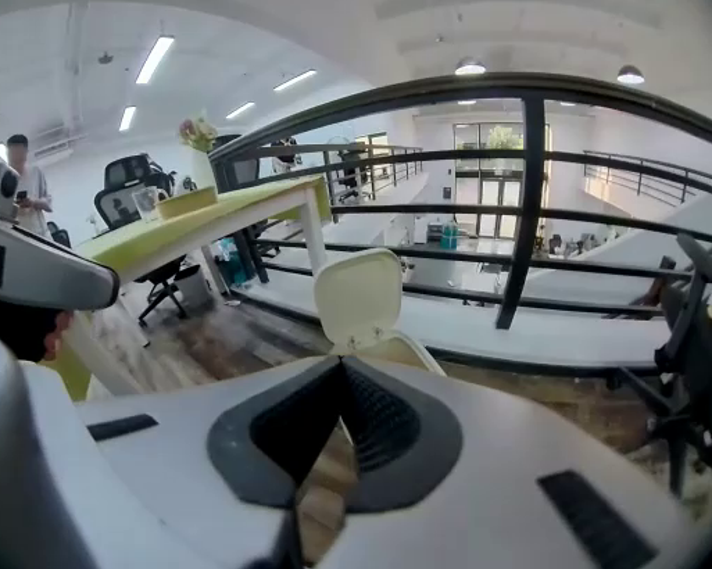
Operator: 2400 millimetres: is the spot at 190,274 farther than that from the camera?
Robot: No.
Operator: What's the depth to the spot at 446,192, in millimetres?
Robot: 5956
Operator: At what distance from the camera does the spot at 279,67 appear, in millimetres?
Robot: 2958
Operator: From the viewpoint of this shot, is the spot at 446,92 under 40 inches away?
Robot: Yes.
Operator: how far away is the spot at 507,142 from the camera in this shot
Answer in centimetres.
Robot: 428.3
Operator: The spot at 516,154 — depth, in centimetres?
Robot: 46.3
